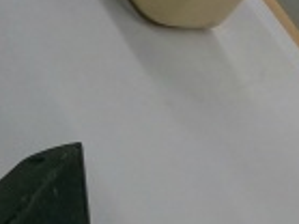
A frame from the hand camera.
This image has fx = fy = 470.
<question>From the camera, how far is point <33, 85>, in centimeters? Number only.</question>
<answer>21.9</answer>
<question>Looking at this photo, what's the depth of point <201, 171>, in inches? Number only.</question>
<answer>9.5</answer>
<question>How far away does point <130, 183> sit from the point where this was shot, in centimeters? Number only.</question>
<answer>21.0</answer>
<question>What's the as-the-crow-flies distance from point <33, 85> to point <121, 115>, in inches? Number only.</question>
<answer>1.7</answer>
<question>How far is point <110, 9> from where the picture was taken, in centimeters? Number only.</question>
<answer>29.3</answer>
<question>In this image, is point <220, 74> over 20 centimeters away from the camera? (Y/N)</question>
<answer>Y</answer>
